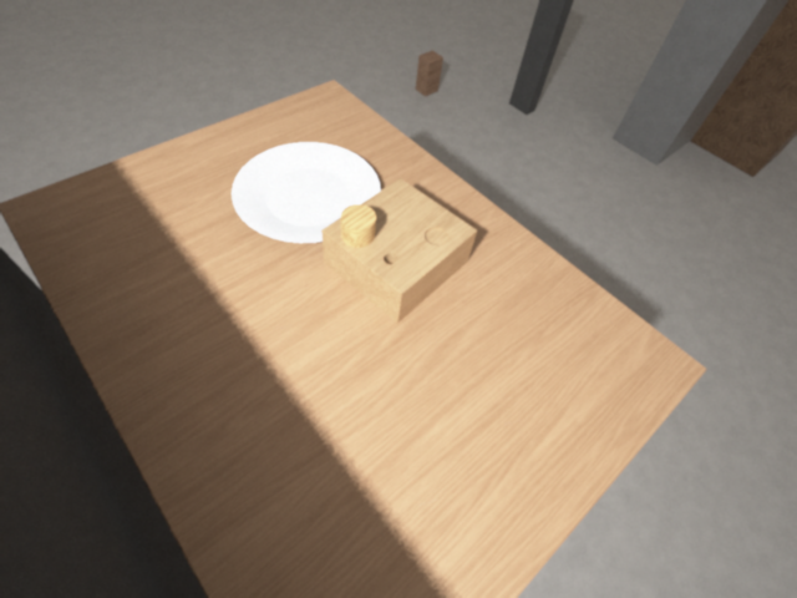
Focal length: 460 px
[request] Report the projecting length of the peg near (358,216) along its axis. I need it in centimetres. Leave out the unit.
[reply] 3.9
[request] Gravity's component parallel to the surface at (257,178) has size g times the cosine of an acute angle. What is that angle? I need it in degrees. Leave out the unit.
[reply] 70
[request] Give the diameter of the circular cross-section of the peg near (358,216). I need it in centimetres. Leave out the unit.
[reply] 5.2
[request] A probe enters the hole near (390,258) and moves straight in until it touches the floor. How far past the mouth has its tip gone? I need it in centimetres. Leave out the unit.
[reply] 1.6
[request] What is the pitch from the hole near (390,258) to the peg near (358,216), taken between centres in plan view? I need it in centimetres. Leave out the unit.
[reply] 6.7
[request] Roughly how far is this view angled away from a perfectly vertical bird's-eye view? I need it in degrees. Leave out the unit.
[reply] 35
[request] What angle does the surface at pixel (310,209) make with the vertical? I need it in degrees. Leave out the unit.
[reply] 90
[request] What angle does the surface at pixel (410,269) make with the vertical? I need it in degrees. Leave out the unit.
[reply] 90
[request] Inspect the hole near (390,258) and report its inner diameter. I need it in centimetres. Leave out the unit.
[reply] 2.2
